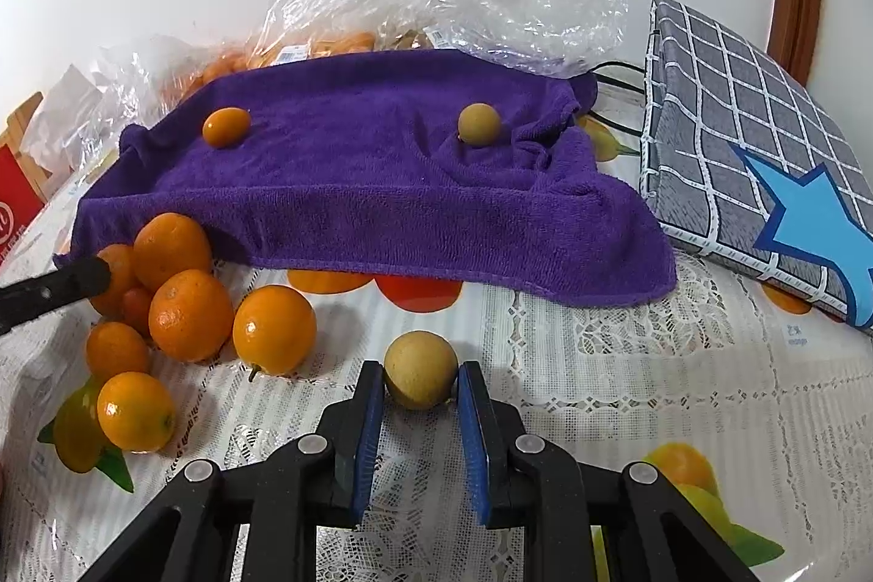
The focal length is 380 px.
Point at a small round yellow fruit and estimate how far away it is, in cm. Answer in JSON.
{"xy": [421, 361], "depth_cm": 11.5}
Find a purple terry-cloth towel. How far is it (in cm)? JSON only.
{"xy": [350, 171], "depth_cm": 21.4}
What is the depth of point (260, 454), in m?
0.12
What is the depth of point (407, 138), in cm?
22.8
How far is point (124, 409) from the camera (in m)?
0.10
